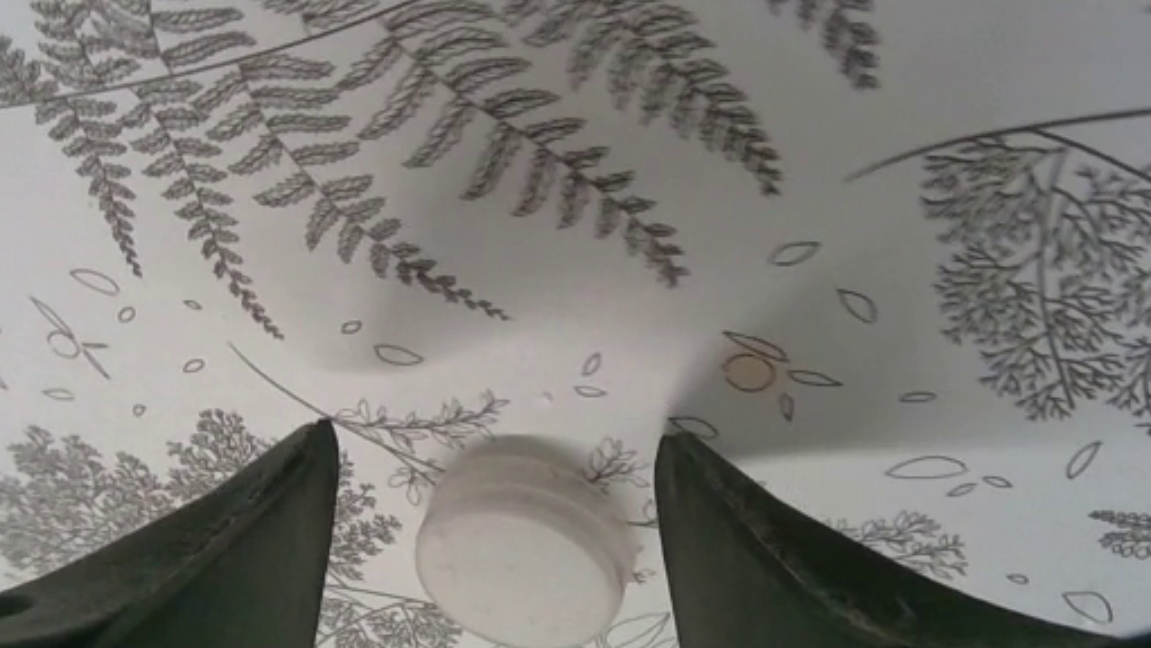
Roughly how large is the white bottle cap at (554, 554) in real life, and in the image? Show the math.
True size ≈ 4.0 cm
Edges: (427, 503), (628, 584)
Apparent size = √((628 − 427)² + (584 − 503)²) = 217 px
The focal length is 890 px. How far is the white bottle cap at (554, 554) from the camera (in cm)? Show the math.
Depth = focal length × true size / apparent size = 890 × 4.0 / 217 = 16.4 cm
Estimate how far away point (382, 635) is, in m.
0.20
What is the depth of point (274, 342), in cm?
16.1
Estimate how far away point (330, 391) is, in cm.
16.4
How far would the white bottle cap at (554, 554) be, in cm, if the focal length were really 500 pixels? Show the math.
Depth = focal length × true size / apparent size = 500 × 4.0 / 217 = 9.2 cm
